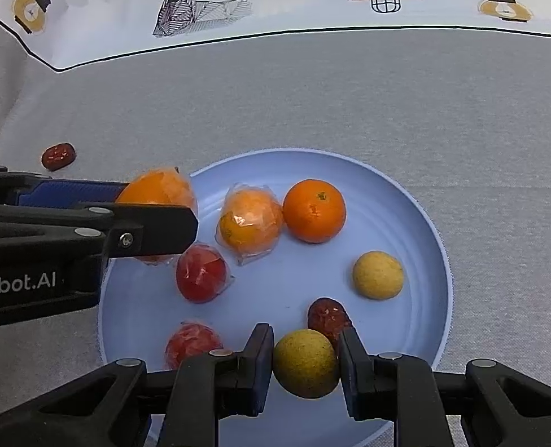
Query: Need depth of the plate @ <415, 231> from the camera. Answer in centimeters. Roughly is fine.
Result: 23 centimetres
Query: Tell me which of point <29, 237> and point <488, 298> sits nearer to the lens.
Result: point <29, 237>
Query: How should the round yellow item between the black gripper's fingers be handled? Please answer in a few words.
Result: Grip gently to avoid bruising
Query: What's the 3D distance point <47, 419> to the yellow fruit @ <305, 363> (centimeters)? Roughly is fine.
Result: 8 centimetres
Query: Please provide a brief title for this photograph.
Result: Robotic grippers over assorted fruit
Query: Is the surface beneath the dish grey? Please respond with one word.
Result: Yes
